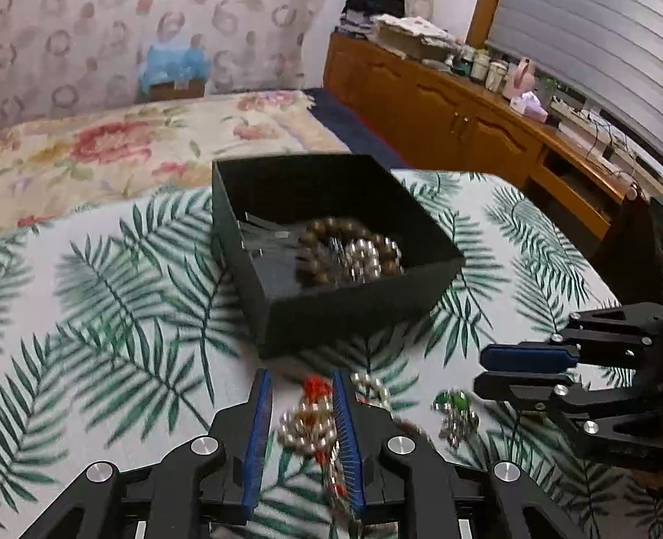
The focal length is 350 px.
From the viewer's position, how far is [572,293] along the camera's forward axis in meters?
0.312

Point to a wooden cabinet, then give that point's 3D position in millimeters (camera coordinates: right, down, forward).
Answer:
(446, 115), at (527, -698, 1417)

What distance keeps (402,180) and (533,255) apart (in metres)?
0.167

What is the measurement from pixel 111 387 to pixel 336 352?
0.132m

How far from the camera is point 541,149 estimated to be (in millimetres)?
1092

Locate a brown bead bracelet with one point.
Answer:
(337, 232)

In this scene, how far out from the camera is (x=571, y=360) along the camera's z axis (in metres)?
0.157

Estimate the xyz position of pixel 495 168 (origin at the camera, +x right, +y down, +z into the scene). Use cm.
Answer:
(67.6, -41.7, 128.5)

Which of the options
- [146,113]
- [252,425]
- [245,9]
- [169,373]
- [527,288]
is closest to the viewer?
[252,425]

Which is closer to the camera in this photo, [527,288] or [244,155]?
[527,288]

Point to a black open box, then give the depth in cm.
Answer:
(360, 303), 18.3 cm

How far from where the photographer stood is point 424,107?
4.948ft

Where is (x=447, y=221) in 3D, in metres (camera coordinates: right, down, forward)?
(0.117, -0.049, 0.337)

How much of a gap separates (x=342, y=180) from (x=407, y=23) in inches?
68.74

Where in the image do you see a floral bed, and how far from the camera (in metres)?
(122,149), 0.835 metres

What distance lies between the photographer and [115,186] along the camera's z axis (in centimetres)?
70.5

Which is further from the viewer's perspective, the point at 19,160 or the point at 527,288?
the point at 19,160

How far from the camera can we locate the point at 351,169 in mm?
273

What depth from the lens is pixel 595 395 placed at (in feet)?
0.408

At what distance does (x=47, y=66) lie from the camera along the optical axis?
3.636 ft

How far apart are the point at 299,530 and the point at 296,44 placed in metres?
2.248
